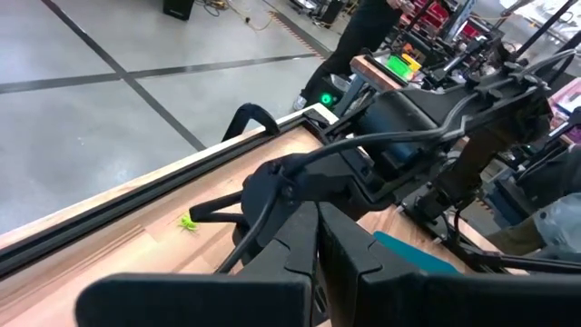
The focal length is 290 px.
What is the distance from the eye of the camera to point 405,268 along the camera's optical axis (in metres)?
0.06

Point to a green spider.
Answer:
[189, 222]

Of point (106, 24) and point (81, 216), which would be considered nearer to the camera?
point (81, 216)

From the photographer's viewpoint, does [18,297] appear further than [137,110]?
No

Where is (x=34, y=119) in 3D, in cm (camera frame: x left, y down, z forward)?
(124.3, -22.3, 139.9)

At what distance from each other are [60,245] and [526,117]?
525mm

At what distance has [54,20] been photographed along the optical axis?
6.670 ft

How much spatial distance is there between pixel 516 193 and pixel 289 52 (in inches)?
119.90

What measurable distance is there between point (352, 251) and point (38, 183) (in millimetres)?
1551

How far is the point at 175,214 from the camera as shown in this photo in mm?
396

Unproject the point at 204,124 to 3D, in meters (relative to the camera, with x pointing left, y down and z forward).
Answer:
(0.602, -0.281, 2.020)

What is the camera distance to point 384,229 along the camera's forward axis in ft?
1.99

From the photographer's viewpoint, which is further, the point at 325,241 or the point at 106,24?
the point at 106,24

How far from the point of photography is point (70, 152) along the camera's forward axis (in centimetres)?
137.1

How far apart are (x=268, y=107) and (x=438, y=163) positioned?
250.9 cm

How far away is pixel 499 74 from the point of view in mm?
317

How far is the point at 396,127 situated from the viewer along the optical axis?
23.3cm

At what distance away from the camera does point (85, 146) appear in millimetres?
1433
